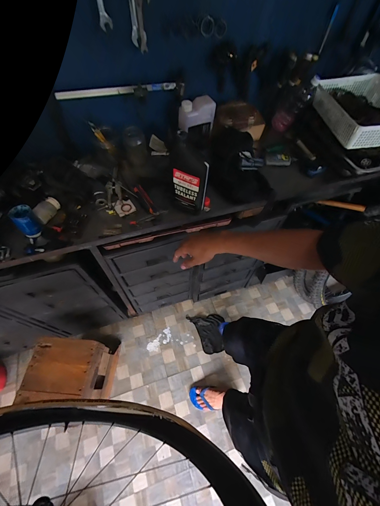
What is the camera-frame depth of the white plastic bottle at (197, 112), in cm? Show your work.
Opposite edges: (204, 95), (204, 133)
Actual span parallel to the image plane ≈ 14.3 cm
Apparent span = 133 − 95 = 38 px
Focal length ≈ 220 px
Depth = focal length × actual span ÷ apparent span = 220 × 14.3 ÷ 38 = 82.8 cm
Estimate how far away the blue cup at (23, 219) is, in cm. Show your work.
Opposite edges: (15, 206), (37, 237)
Actual span parallel to the image plane ≈ 11.3 cm
Apparent span = √((37 − 15)² + (237 − 206)²) = 38 px
Depth = focal length × actual span ÷ apparent span = 220 × 11.3 ÷ 38 = 65.4 cm
